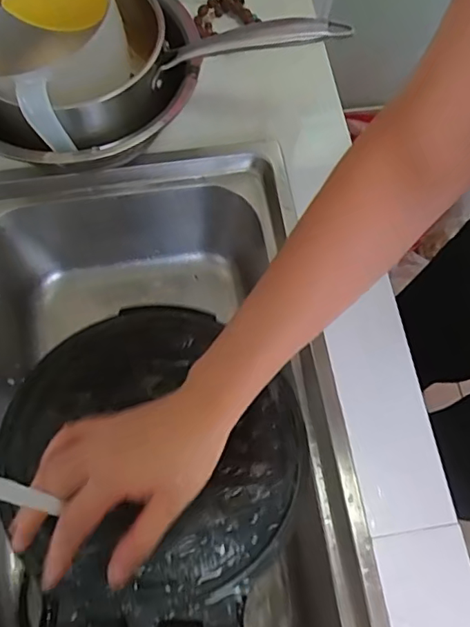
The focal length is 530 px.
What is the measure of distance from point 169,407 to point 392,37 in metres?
0.955

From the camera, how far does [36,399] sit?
0.448 metres

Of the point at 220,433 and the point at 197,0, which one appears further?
the point at 197,0

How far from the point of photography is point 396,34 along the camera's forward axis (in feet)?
3.331

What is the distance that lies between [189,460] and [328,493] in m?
0.189

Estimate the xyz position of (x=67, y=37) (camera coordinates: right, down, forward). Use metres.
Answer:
(-0.184, -0.303, 0.554)

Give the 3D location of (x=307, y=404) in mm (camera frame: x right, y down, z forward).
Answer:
(68, 84, 516)

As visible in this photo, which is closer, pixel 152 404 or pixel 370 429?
pixel 152 404

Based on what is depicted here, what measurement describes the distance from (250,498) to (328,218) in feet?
0.734

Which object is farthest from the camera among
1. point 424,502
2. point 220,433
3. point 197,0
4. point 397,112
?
point 197,0

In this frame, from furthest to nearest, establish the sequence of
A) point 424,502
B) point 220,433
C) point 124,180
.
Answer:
point 124,180, point 424,502, point 220,433

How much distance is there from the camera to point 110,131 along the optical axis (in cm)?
50.7

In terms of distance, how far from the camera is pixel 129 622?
0.379m

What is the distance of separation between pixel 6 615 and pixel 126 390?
1.019 feet

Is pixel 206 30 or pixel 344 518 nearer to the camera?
pixel 344 518

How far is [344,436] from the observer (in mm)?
513

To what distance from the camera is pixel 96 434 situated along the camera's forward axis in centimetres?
38.2

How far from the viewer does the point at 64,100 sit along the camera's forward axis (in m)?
0.454

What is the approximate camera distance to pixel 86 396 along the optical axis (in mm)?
451

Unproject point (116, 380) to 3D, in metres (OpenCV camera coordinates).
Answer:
(-0.102, 0.056, 0.463)

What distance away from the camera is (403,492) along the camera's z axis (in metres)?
0.494

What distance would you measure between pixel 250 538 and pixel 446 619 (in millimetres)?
191

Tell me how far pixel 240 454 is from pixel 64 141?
12.40 inches
